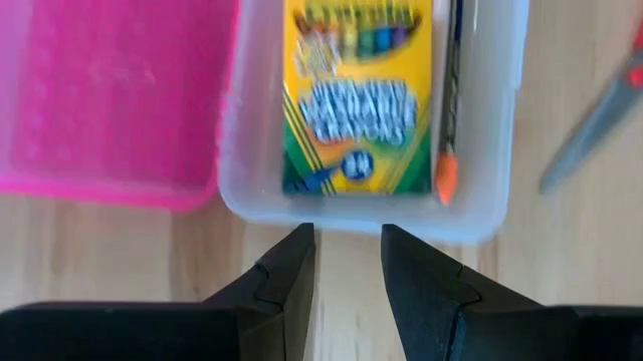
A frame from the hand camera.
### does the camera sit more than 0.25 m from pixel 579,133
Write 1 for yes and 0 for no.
0

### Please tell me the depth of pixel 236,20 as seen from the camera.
From the lens, pixel 236,20 is about 18.7 cm away.

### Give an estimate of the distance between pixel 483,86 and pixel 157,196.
The straight-line distance between pixel 483,86 and pixel 157,196 is 18.5 cm.

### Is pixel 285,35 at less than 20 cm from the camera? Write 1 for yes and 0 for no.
1

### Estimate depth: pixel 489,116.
In camera coordinates, pixel 489,116 has a depth of 15.3 cm.

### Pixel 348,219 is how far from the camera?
The distance from the camera to pixel 348,219 is 17.7 cm.

